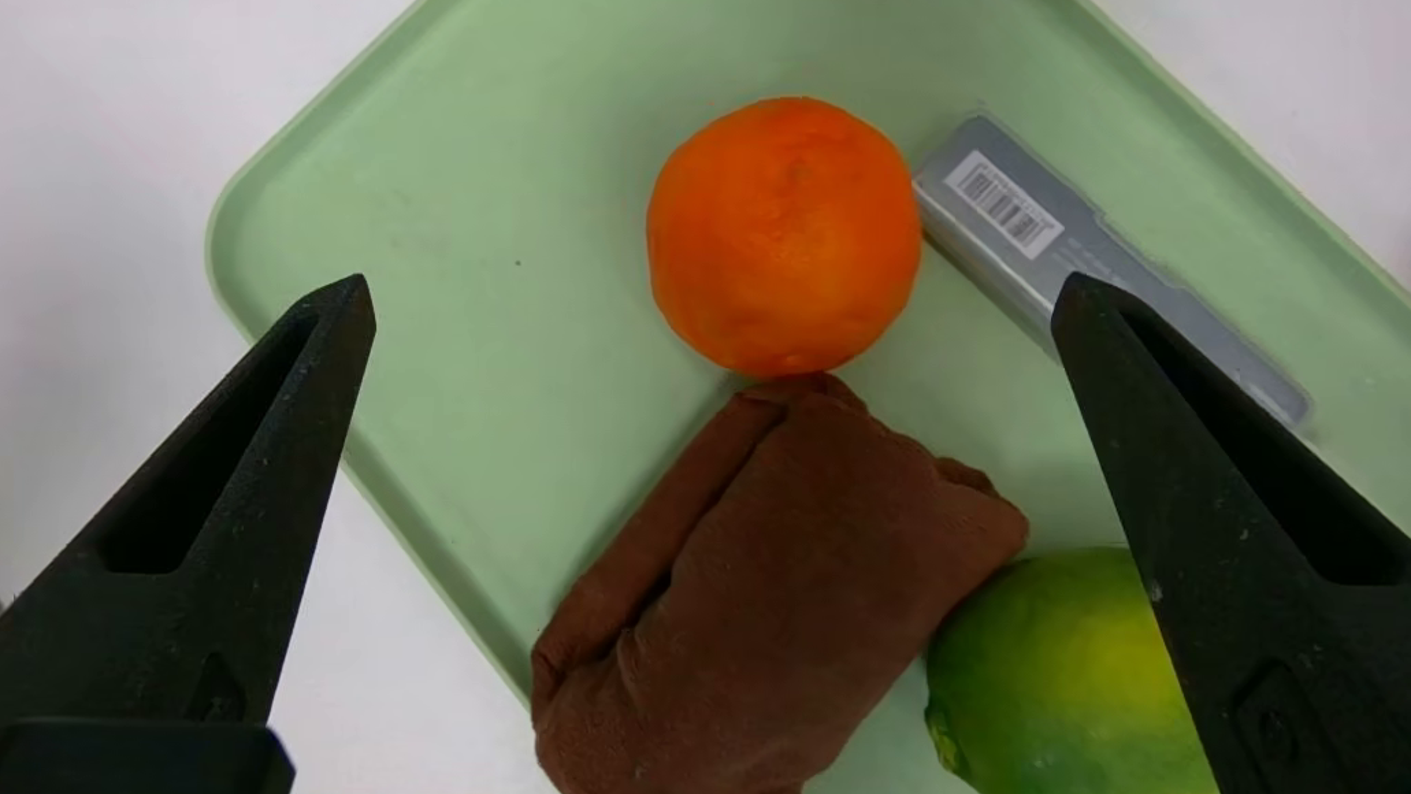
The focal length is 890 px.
How far off is the orange fruit from whoever took this picture in inches? Return JSON. -> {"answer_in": 8.3}
What does the orange fruit measure across in inches? Return JSON. -> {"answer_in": 2.7}
